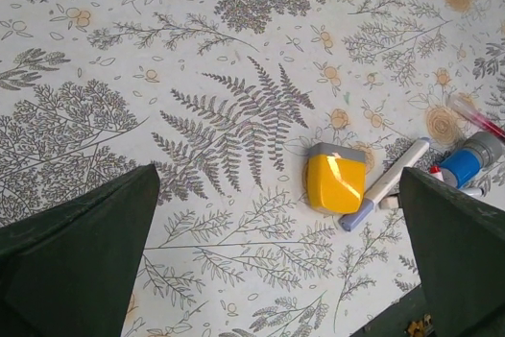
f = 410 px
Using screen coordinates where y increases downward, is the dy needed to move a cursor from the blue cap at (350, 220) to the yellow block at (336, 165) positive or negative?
Negative
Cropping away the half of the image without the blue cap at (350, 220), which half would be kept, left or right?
Right
